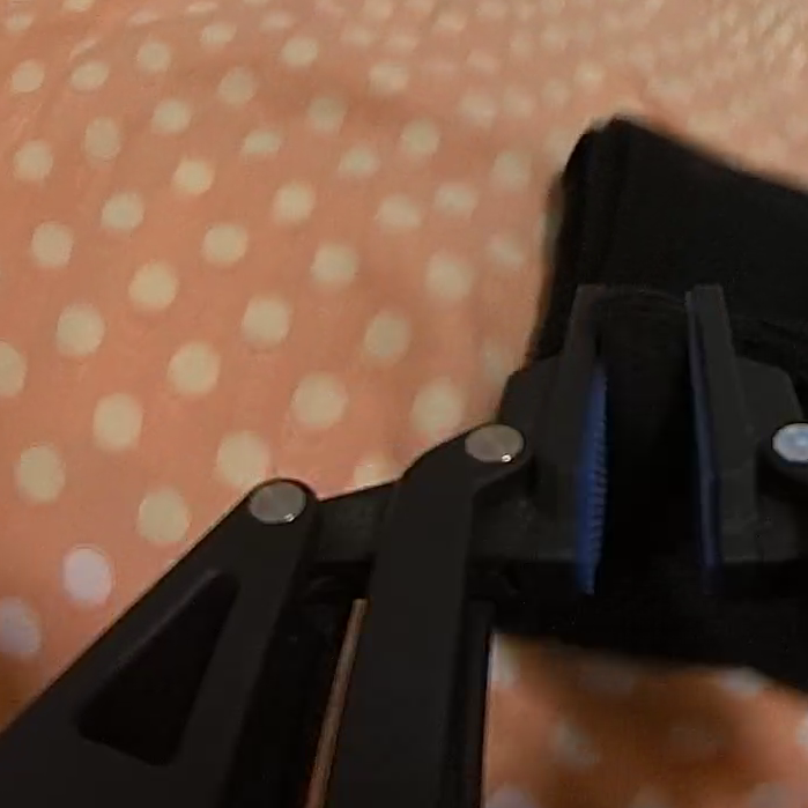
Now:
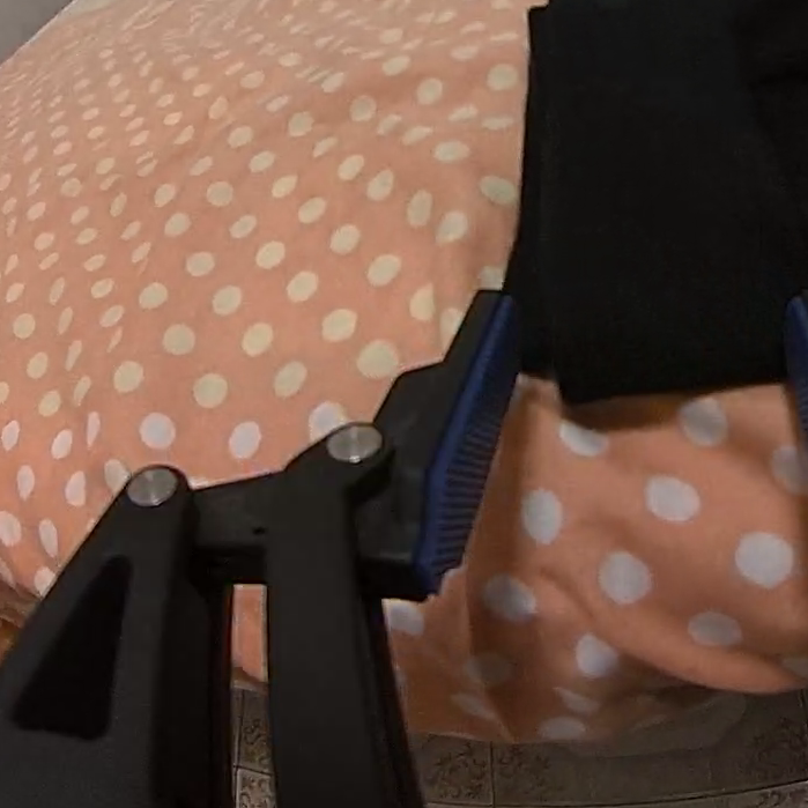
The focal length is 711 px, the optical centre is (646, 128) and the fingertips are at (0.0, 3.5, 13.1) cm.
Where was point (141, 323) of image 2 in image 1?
out of view
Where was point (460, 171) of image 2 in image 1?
[448, 311]
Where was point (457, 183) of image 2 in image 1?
[441, 327]
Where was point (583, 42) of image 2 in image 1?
[660, 214]
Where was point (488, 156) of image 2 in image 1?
[489, 309]
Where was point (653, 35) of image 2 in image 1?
[731, 242]
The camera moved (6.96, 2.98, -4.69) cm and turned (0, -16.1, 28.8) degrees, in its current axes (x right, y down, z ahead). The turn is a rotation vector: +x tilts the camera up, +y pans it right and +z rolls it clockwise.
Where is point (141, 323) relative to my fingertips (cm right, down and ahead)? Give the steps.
Same point in image 1: out of view, so can't triangulate
Depth by eye ≈ 15.7 cm
Right of the camera ≈ -14.2 cm
Down from the camera ≈ 5.5 cm
Offset = (right, down, depth) - fingertips = (-14.2, 5.5, 15.7) - (0.0, 3.5, 13.1) = (-14.2, 2.0, 2.6) cm
Would closing now pinch that exact spot? no
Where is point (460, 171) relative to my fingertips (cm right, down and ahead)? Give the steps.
Same point in image 1: (448, 311)
Lens distortion: small
Corrected for the turn = (448, 311) rotated by (0, 16.1, -28.8) degrees = (754, 330)
Disparity in x = 754 - 460 = 294 px
Pixels from centre = 754 - 646 = 108 px
Depth = (focal length · move right - pixels from centre · move ahead) / disparity = (711 · 6.96 - 108 · (-4.69)) / 294 = (4948.56 - (-506.52)) / 294 = 5455.08 / 294 = 18.6 cm
Right of the camera ≈ -5.0 cm
Down from the camera ≈ 1.2 cm
Offset = (right, down, depth) - fingertips = (-5.0, 1.2, 18.6) - (0.0, 3.5, 13.1) = (-5.0, -2.3, 5.5) cm
Would closing now pinch that exact spot? no
